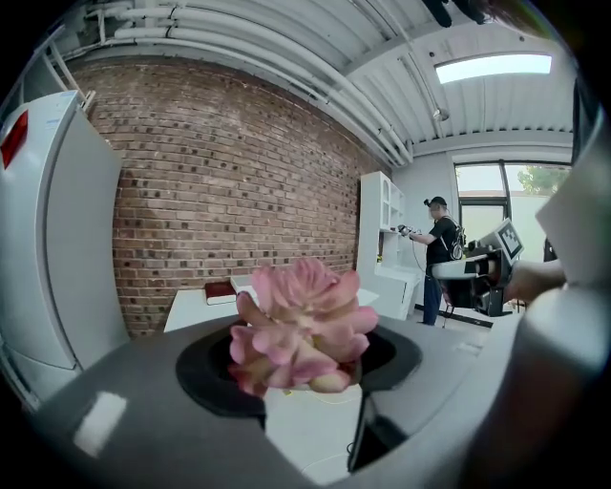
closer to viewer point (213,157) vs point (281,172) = point (213,157)
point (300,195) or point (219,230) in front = point (219,230)
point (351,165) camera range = 165.9 centimetres
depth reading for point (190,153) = 67.6 centimetres
